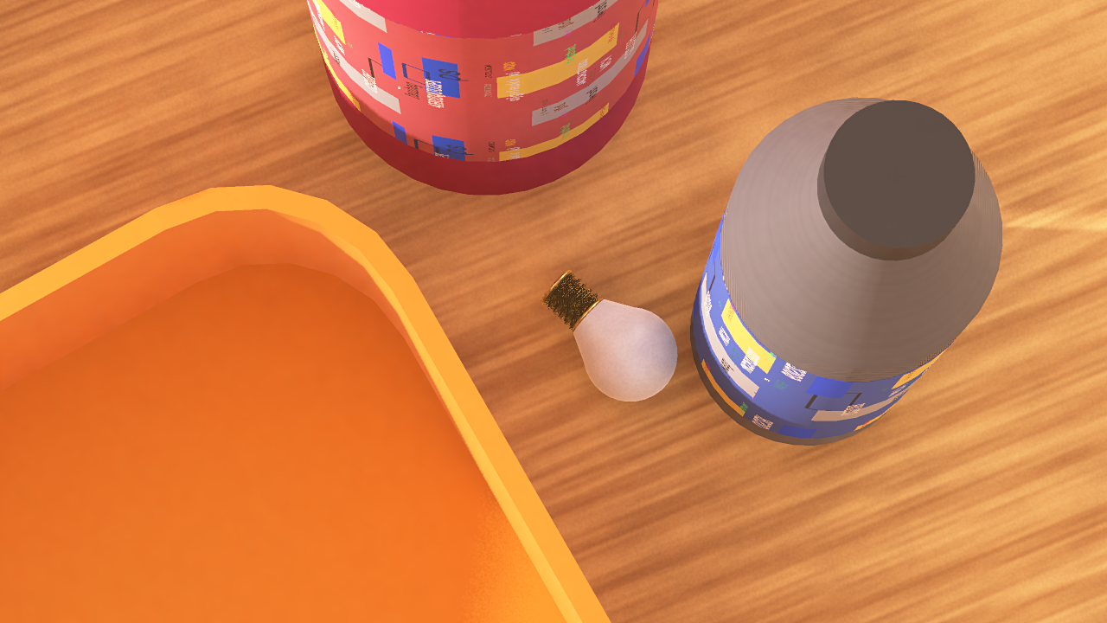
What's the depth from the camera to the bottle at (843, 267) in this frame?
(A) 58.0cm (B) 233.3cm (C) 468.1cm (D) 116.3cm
A
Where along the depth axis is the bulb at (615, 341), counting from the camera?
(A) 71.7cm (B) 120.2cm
A
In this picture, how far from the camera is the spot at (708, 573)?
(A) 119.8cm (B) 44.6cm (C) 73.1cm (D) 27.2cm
C
